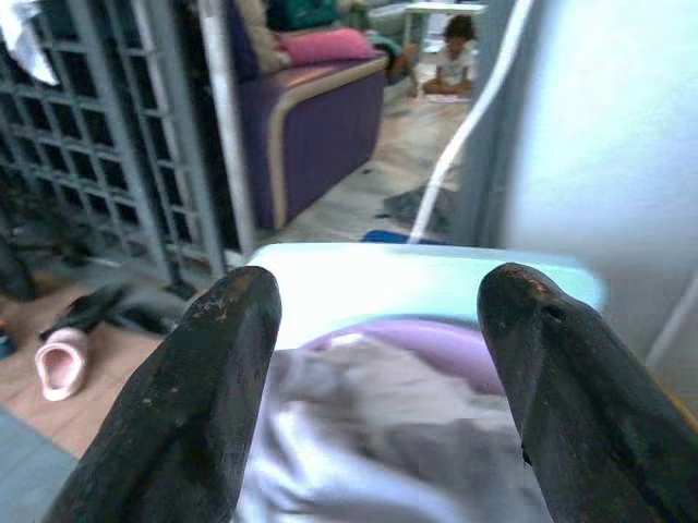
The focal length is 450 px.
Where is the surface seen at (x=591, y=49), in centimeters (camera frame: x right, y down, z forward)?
(32.0, -28.7, 58.1)

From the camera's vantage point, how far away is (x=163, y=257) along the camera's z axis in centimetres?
121.9

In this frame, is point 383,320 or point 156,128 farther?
point 156,128

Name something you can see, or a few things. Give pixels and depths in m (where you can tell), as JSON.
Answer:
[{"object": "white hose", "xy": [468, 126]}, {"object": "dark metal grille", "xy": [98, 130], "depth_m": 1.113}, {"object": "pink slipper", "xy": [60, 361], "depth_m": 1.020}, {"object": "purple sofa", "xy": [315, 109]}]

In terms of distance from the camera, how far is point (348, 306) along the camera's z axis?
1.436 ft

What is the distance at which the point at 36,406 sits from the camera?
975 millimetres

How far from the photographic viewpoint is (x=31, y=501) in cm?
82.9

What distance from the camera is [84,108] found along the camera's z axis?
1.073 meters

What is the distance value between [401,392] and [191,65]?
0.906 meters

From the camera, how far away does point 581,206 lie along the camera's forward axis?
70.4 centimetres

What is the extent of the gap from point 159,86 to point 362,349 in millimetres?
895

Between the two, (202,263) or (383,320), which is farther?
(202,263)

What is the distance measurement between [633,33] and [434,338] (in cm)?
48.5

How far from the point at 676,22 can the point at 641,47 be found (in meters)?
0.040

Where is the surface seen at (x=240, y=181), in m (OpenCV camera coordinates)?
(-0.299, -0.216, 1.159)

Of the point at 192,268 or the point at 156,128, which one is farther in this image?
the point at 192,268

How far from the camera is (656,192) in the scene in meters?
0.645

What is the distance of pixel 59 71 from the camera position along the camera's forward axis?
3.401 feet
